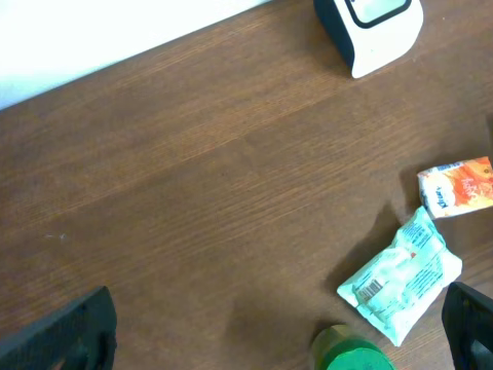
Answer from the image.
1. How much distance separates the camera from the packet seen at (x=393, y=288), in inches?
The depth is 13.4 in.
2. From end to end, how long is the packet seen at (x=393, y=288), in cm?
I'd guess 11.2 cm.
